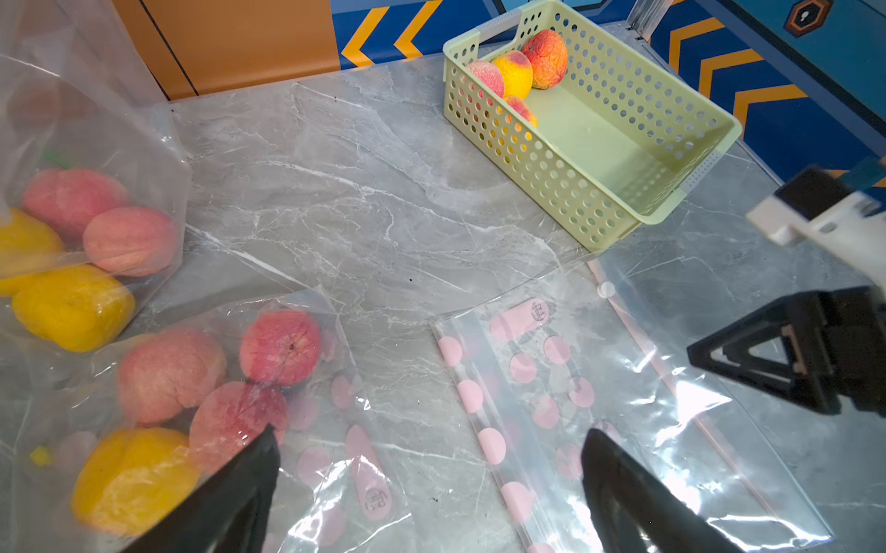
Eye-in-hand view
Prompt: sideways + vertical offset from gripper axis to the bag at pixel [109, 463]
1: left by 21.0cm, then down by 10.7cm 2: right by 21.0cm, then up by 10.7cm 3: left by 21.0cm, then up by 10.7cm 4: right by 21.0cm, then down by 10.7cm
Response: 1

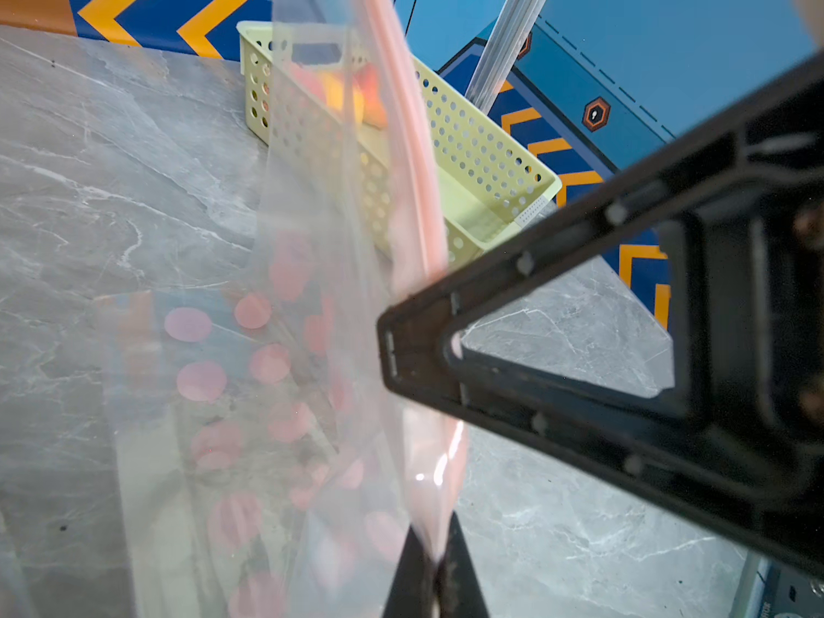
Prompt: sideways + vertical offset from gripper axis to the green basket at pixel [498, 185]
1: right by 7.7cm, then down by 2.1cm 2: left by 7.7cm, then up by 2.1cm 3: left by 7.7cm, then down by 2.1cm 4: right by 7.7cm, then up by 2.1cm
Response: 4

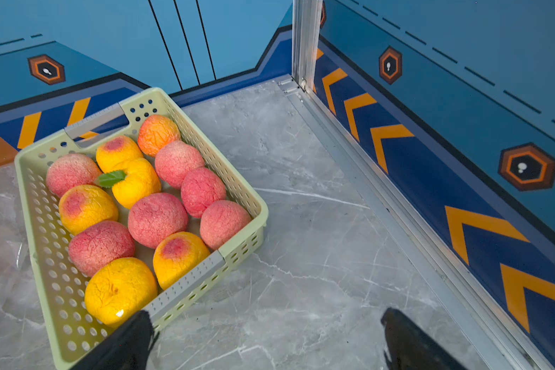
Prompt: sideways + vertical offset from gripper axis to the basket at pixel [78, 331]
1: left by 17.2cm, then up by 11.6cm 2: right by 17.2cm, then up by 11.6cm 3: right by 17.2cm, then down by 11.6cm 4: left by 17.2cm, then down by 11.6cm
Response: 4

